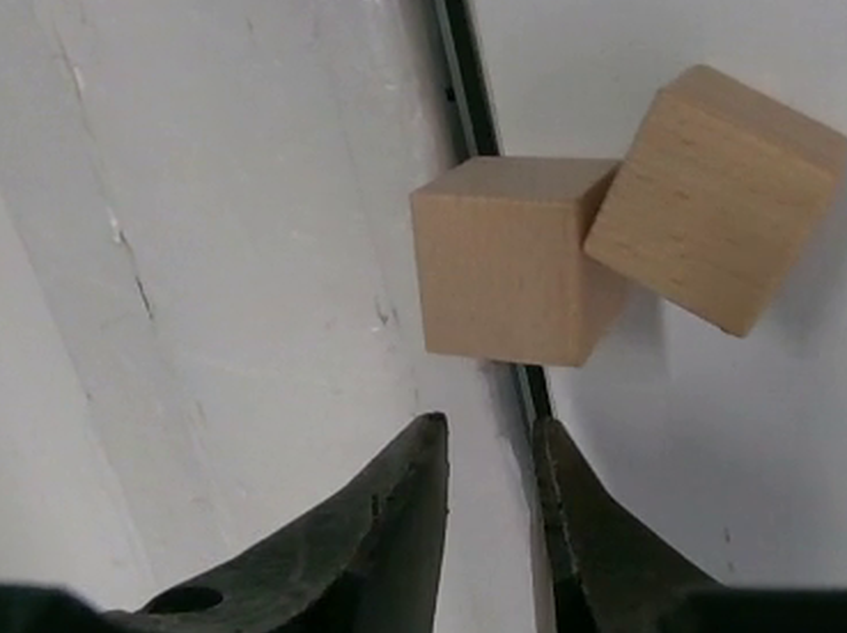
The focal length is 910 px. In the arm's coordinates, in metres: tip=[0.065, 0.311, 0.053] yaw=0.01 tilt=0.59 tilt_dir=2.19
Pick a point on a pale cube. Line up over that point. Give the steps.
Pale cube: at (501, 258)
Going straight down, the gripper lands at: (564, 345)
Offset right in the image ≈ -0.003 m
Offset up in the image ≈ 0.027 m
Image right, in the arm's axes = (cos(yaw), sin(yaw)) = (cos(0.01), sin(0.01)) = (1.000, 0.010)
Image up, in the arm's axes = (-sin(yaw), cos(yaw)) = (-0.010, 1.000)
Move = offset right × image right + offset up × image up = -0.003 × (1.000, 0.010) + 0.027 × (-0.010, 1.000) = (-0.003, 0.027) m
Goal = tip + move = (0.065, 0.311) + (-0.003, 0.027) = (0.062, 0.338) m
Length of the move = √((-0.003)² + 0.027²) = 0.027 m
Lined up before moving (within 0.02 m)? 0.027 ≥ 0.02, so no
